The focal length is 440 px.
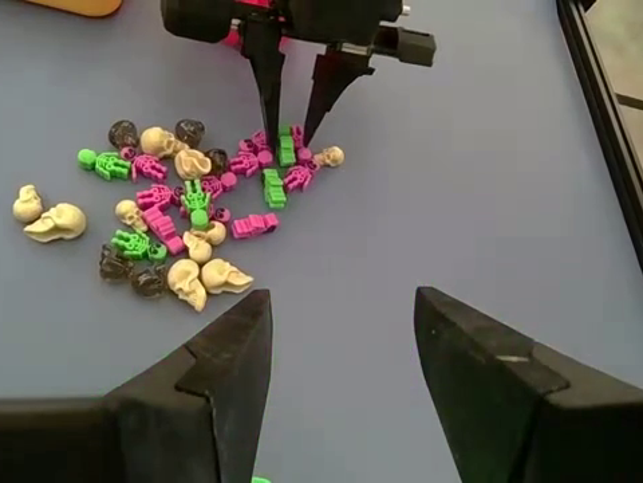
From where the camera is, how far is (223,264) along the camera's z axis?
28.1 cm

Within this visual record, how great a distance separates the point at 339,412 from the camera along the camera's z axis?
278mm

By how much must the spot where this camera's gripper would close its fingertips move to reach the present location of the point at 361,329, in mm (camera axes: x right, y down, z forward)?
(22, 43, 197)

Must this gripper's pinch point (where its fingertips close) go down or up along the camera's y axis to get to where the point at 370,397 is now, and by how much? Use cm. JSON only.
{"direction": "down", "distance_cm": 8.5}

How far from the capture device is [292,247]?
31.7 centimetres

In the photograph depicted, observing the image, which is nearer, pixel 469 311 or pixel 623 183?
pixel 469 311

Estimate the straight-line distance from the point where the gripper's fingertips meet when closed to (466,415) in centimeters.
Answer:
3.9

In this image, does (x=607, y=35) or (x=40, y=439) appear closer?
(x=40, y=439)

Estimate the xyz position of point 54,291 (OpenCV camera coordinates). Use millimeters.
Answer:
(-164, 31, 257)

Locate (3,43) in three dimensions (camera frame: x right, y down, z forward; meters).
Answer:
(-0.244, -0.152, 0.317)

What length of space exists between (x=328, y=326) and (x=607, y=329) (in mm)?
245

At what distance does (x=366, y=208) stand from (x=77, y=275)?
214mm

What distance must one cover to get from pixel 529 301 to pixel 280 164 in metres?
0.23

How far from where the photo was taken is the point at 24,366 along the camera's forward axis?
0.775 ft

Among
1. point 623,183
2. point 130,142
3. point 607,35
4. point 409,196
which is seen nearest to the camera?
point 130,142

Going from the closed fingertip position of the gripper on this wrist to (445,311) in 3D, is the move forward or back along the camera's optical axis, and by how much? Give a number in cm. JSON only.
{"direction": "back", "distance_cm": 2.0}

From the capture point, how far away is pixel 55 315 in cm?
25.2

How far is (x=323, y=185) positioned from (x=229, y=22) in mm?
137

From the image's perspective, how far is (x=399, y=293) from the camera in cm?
32.7

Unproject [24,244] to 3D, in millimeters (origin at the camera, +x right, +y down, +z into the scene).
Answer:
(-187, 2, 263)

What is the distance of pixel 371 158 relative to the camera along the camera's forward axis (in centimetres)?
37.4

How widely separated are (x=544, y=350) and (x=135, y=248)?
25.5cm

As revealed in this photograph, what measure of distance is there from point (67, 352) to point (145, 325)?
0.04 metres

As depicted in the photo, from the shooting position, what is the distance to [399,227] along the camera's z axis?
13.87 inches

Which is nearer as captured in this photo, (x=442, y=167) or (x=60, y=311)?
(x=60, y=311)

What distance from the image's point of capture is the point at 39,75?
1.032 ft

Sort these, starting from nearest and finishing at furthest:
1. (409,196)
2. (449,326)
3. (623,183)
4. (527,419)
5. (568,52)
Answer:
1. (527,419)
2. (449,326)
3. (409,196)
4. (623,183)
5. (568,52)
